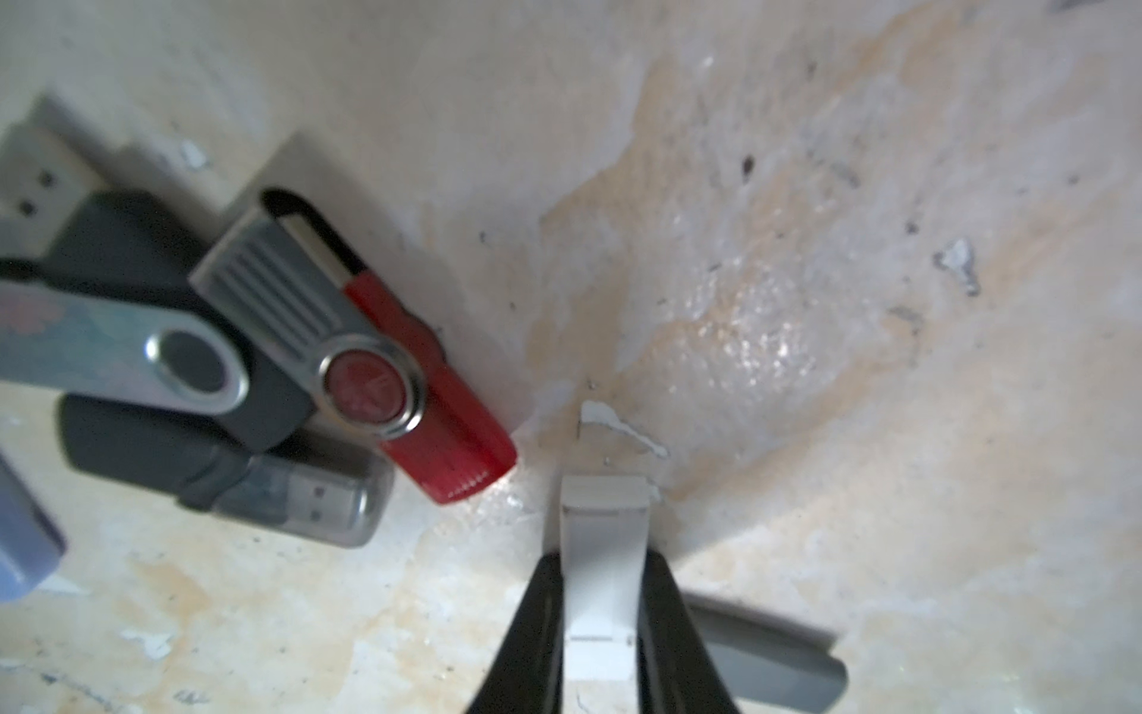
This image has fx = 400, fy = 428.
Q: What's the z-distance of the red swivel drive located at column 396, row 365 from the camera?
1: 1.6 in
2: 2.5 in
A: 2
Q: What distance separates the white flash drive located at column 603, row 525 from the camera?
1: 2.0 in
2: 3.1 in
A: 2
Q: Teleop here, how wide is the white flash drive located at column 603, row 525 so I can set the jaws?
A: 0.7 in.
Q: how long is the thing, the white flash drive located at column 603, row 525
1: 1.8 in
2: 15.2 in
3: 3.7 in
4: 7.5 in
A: 1
